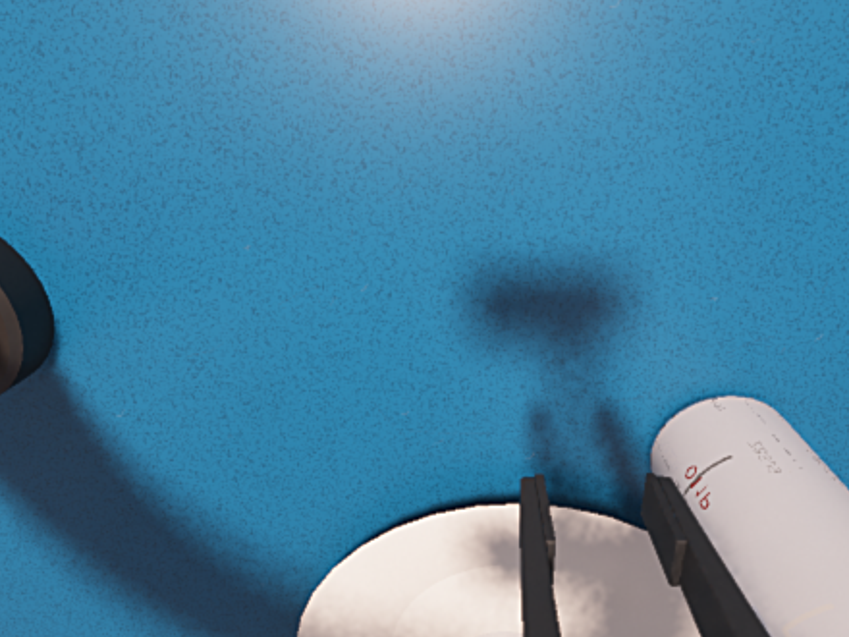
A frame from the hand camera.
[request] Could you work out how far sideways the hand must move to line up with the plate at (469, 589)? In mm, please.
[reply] 33 millimetres to the left.
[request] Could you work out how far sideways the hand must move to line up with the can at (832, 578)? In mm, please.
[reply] 74 millimetres to the right.
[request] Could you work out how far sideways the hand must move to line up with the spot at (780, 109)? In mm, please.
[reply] 85 millimetres to the right.
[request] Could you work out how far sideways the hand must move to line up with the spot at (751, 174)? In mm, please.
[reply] 79 millimetres to the right.
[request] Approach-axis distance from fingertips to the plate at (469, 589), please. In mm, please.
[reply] Approx. 93 millimetres.
